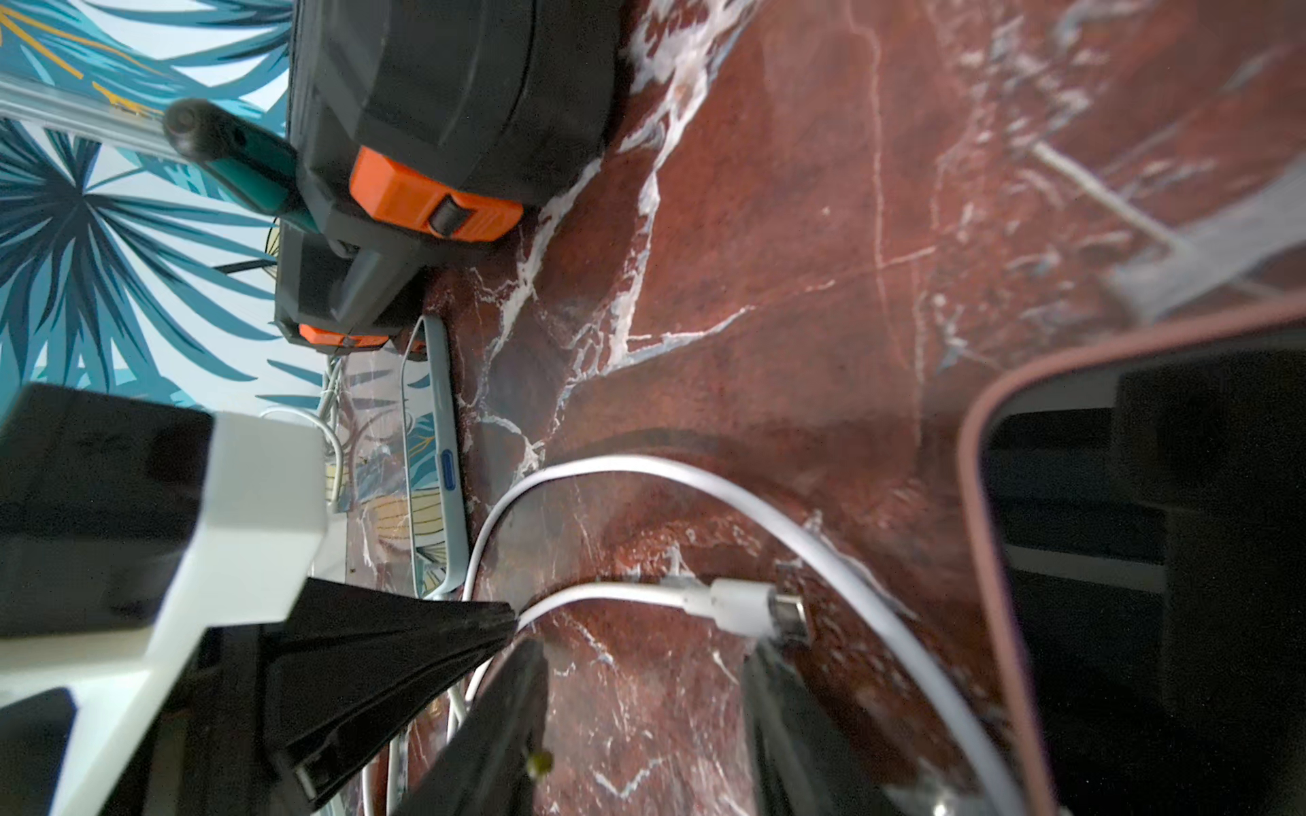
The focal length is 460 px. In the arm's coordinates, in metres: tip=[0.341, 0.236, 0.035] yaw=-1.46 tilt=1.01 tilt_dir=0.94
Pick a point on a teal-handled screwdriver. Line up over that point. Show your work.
Teal-handled screwdriver: pixel (247, 157)
Where the gripper would land: (720, 637)
Offset right in the image ≈ -0.134 m
Offset up in the image ≈ 0.142 m
Image right, in the arm's axes = (cos(yaw), sin(yaw)) = (cos(-1.46), sin(-1.46)) = (0.111, -0.994)
Image up, in the arm's axes = (-sin(yaw), cos(yaw)) = (0.994, 0.111)
Move = offset right * image right + offset up * image up = -0.134 * (0.111, -0.994) + 0.142 * (0.994, 0.111) = (0.126, 0.149) m
New position = tip + move = (0.341, 0.236) + (0.126, 0.149) = (0.467, 0.385) m
Distance to move = sqrt(0.126^2 + 0.149^2) = 0.195 m
Lined up to begin with (within 0.02 m)? 0.195 >= 0.02, so no
